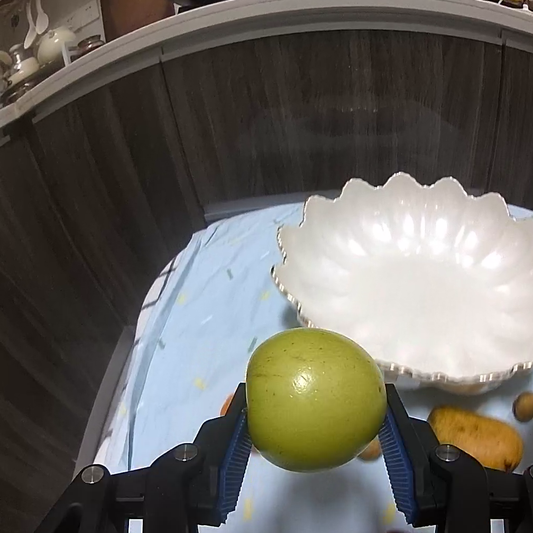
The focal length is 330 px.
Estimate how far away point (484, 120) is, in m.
0.465
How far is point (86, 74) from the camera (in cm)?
36.0
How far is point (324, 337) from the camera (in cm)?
9.7
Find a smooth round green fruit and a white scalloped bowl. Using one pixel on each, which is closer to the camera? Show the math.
Smooth round green fruit: pixel (314, 389), depth: about 8.5 cm
White scalloped bowl: pixel (450, 290), depth: about 31.4 cm
Compare the depths: 8.5 < 31.4
Closer to the camera: smooth round green fruit
